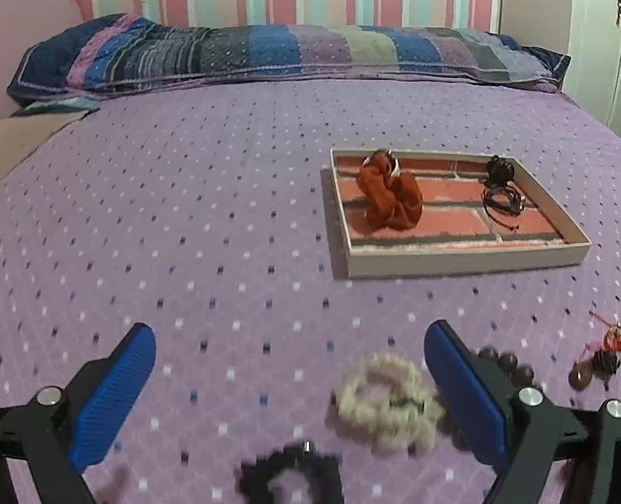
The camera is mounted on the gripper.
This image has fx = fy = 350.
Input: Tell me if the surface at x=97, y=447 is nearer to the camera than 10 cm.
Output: Yes.
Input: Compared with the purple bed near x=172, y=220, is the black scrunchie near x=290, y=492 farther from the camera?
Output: No.
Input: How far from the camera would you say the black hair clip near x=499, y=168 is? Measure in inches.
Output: 19.1 in.
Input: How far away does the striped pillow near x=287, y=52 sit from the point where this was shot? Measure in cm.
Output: 98.1 cm.
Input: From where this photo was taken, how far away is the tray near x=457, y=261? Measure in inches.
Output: 13.6 in.
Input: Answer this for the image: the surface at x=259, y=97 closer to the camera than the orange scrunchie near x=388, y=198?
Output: No.
